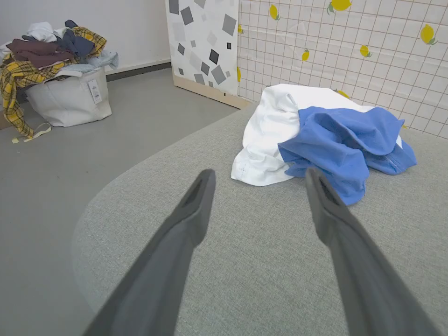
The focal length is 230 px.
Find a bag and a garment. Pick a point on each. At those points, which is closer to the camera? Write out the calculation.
Bag: at (70, 101), depth ≈ 105.0 cm
Garment: at (342, 148), depth ≈ 25.9 cm
Comparison: 25.9 < 105.0
Answer: garment
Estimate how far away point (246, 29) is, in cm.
110.4
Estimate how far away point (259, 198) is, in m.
0.280
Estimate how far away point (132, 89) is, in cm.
157.9
